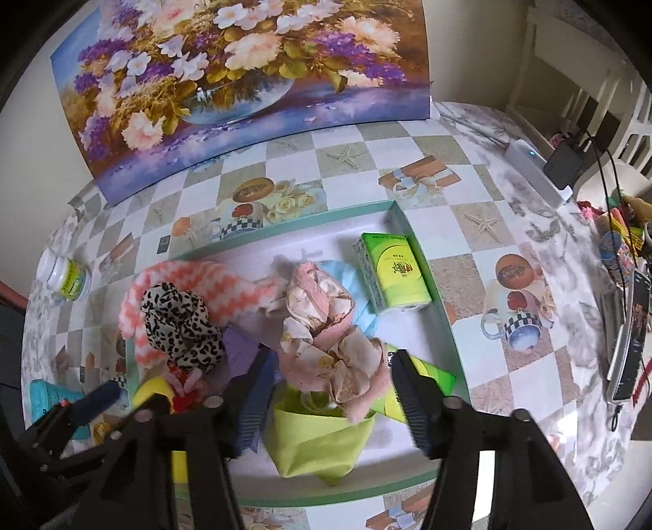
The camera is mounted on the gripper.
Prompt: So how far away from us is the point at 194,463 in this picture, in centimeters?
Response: 4.8

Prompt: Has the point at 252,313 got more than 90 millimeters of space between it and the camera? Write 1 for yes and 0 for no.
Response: 1

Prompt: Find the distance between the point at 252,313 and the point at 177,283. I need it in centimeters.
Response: 8.4

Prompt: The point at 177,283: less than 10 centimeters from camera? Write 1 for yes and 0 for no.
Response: 0

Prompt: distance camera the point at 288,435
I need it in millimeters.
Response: 132

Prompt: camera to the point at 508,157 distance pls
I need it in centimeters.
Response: 26.2

